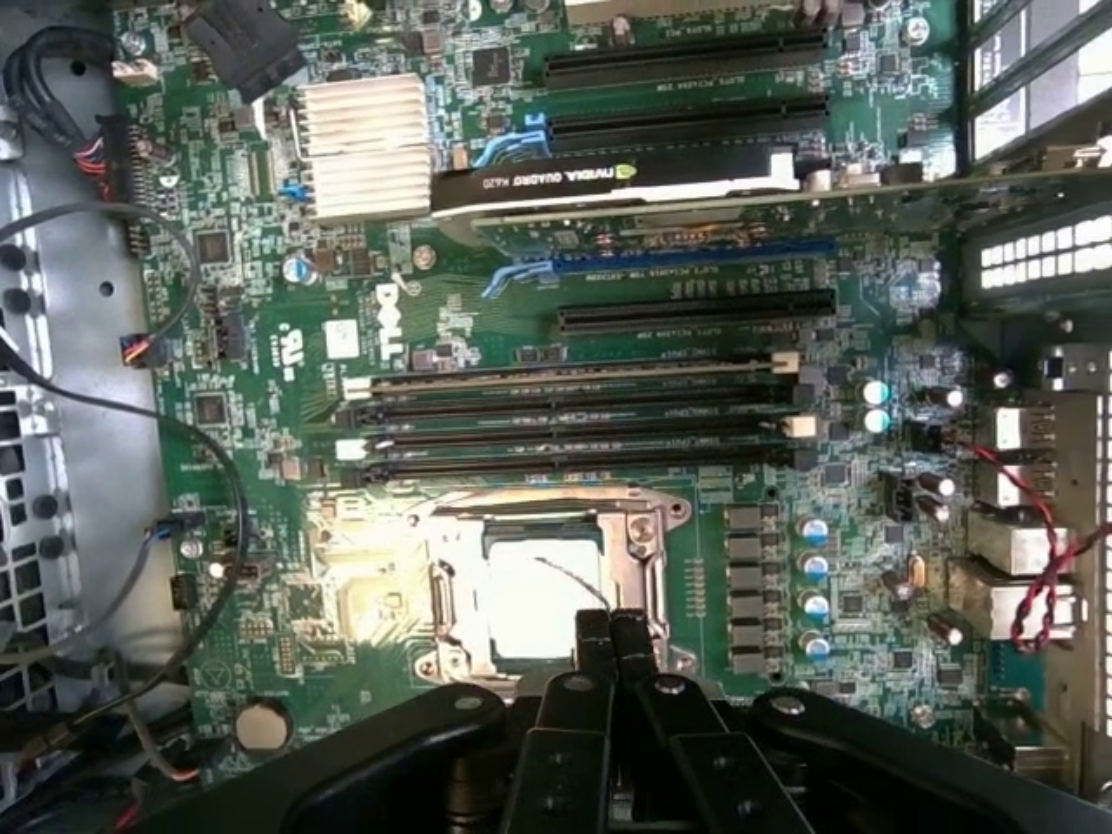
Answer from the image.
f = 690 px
In this image, is the finned heatsink at pixel 365,125 narrower than 4 inches? True or false? true
please estimate depth for the finned heatsink at pixel 365,125 9.0 inches
What's the distance between the motherboard at pixel 511,400 and the finned heatsink at pixel 365,125? 4.1 inches
How far into the scene is the motherboard, counting from the camera? 9.4 inches
